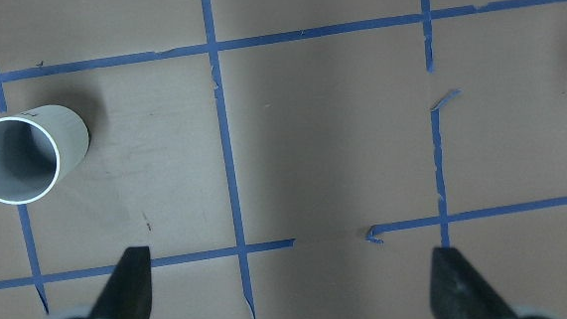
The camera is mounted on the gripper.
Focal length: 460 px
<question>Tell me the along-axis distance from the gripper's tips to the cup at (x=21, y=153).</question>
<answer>That'd be 34.1 cm.</answer>
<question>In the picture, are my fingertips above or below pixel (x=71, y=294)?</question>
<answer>The fingertips appear above pixel (x=71, y=294) in the picture.</answer>
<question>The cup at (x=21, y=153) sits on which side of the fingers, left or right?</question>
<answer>It's left for the cup at (x=21, y=153).</answer>
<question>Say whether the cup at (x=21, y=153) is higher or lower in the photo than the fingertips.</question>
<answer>In the photo, the cup at (x=21, y=153) appears higher than the fingertips.</answer>
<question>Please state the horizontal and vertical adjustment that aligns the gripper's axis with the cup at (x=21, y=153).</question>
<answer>Go 26.9 cm to the left and 4.8 cm down.</answer>
